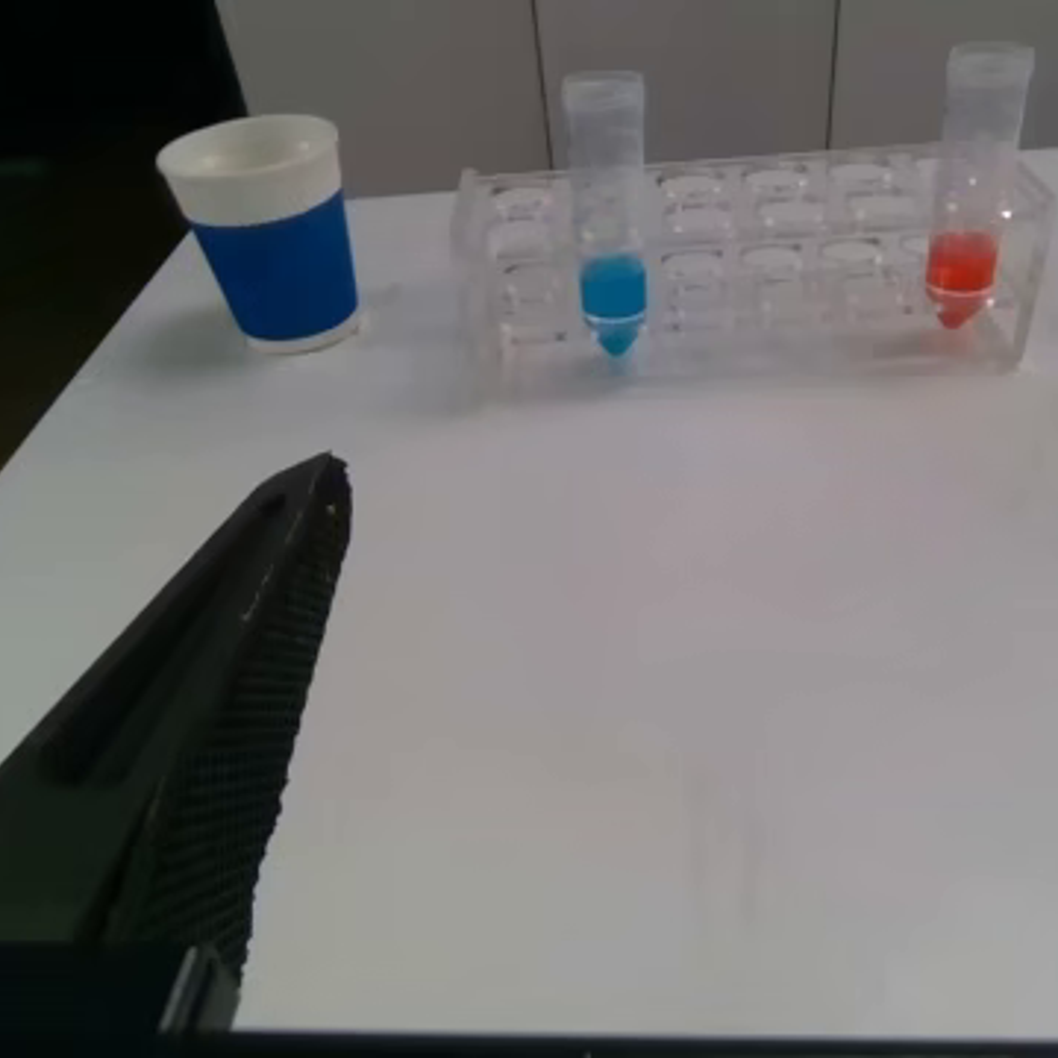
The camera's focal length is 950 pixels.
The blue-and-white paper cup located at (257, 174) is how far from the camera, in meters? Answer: 0.393m.
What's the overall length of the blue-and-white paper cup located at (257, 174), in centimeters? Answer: 10.9cm.
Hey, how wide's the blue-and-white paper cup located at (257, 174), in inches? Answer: 2.5in.
